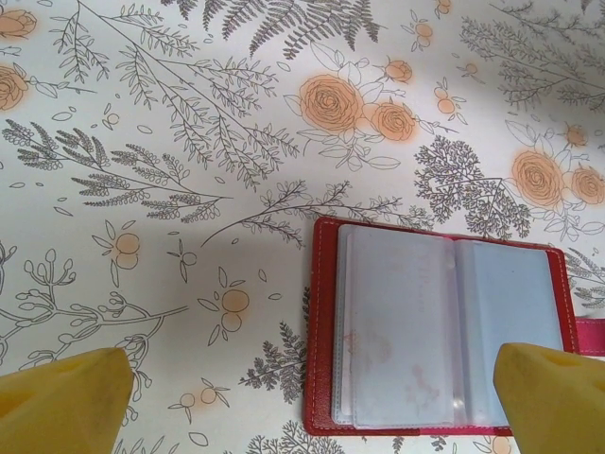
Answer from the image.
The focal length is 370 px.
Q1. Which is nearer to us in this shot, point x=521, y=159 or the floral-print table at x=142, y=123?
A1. It's the floral-print table at x=142, y=123.

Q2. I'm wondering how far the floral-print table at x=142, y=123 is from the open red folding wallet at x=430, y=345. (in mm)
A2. Around 189 mm, point to point.

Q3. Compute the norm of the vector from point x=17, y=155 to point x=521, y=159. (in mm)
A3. My estimate is 292 mm.

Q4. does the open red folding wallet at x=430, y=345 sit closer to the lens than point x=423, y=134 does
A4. yes

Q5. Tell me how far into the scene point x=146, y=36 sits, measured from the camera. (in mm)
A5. About 208 mm from the camera.

